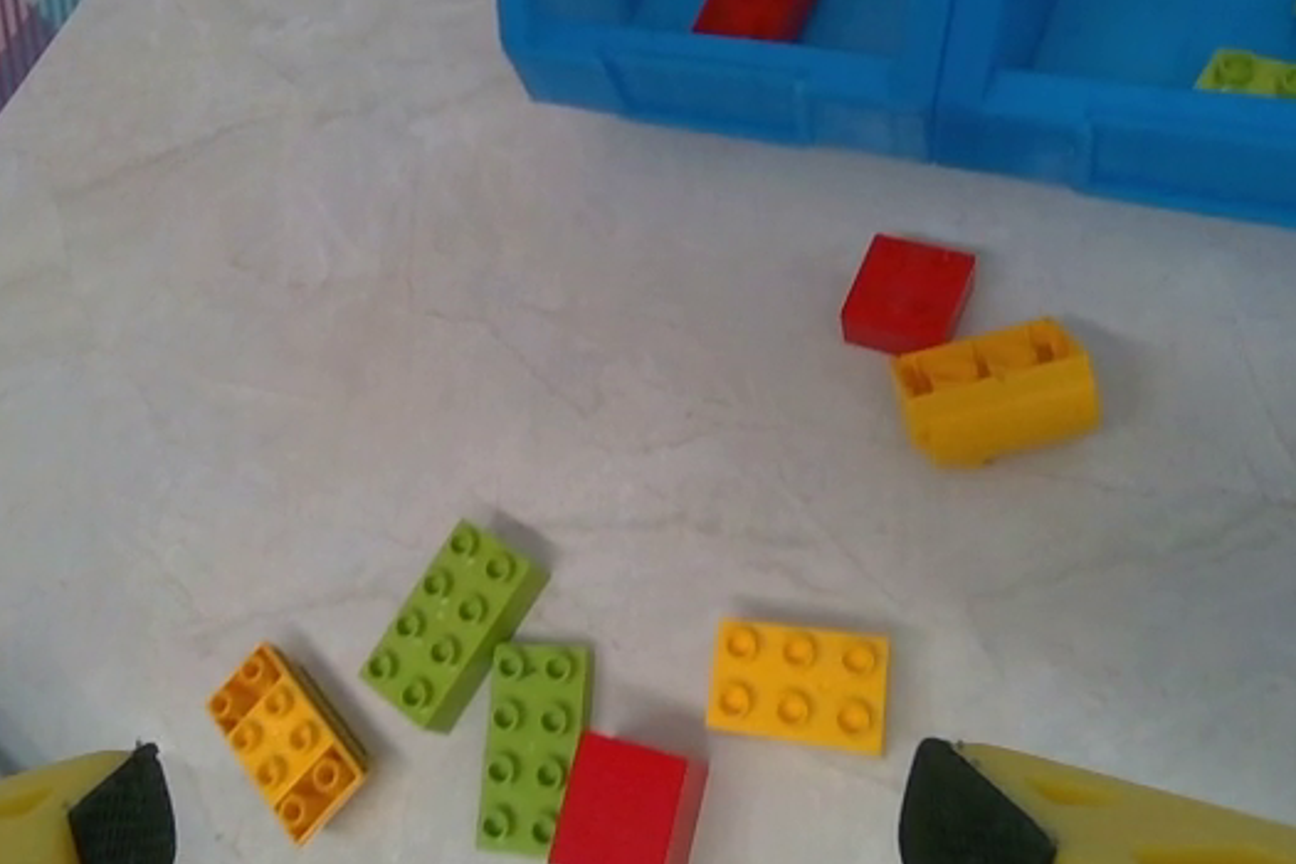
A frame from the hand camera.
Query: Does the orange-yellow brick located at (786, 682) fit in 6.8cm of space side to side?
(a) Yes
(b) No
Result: a
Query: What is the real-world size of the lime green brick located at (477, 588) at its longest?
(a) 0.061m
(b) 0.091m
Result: a
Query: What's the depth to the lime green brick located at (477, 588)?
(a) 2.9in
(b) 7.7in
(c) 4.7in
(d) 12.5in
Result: d
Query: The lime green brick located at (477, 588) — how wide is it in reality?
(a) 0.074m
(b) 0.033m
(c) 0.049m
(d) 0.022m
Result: b
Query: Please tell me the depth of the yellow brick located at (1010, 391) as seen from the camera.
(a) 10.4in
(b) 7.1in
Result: a
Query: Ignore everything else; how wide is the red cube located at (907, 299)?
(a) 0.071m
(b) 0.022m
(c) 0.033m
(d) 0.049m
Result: c
